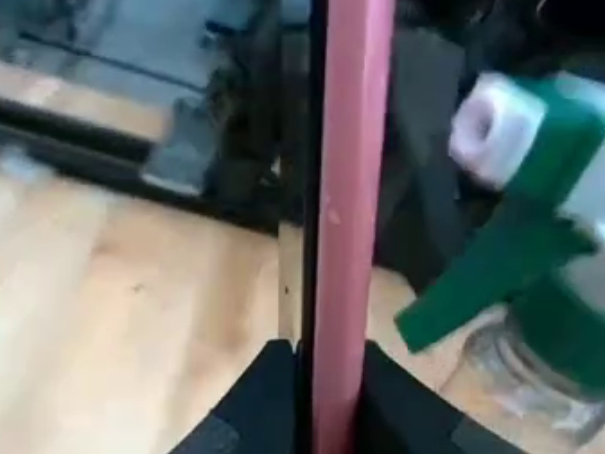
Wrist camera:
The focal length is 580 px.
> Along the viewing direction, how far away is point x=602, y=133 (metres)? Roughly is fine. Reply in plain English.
That's 0.12 m.
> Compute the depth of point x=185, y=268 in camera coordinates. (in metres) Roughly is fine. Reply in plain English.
The depth is 0.45 m.
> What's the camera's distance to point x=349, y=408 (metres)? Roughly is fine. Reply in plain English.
0.08 m.
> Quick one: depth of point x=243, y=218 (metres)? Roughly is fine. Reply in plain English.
Close to 0.51 m.
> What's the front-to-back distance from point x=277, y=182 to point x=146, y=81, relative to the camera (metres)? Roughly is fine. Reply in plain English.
My estimate is 1.94 m.
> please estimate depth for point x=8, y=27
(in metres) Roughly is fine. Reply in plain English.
2.36 m, roughly.
